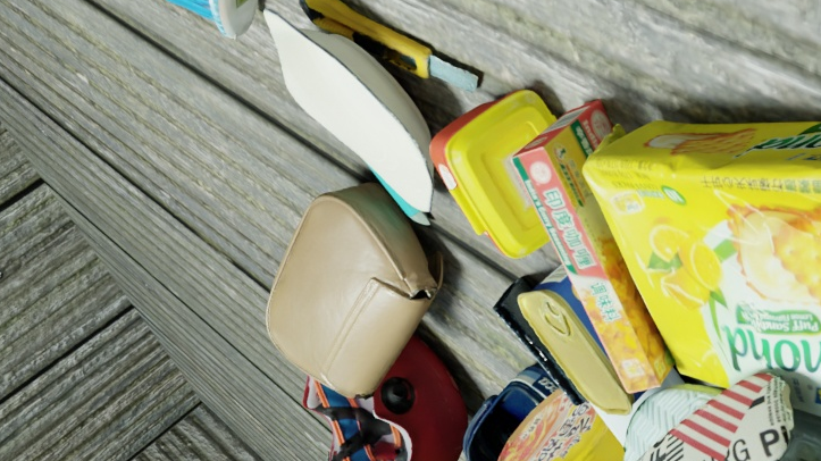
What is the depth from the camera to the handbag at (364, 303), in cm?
99.0
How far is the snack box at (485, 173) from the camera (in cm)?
67.4
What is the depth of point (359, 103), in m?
0.78
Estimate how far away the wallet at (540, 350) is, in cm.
81.3
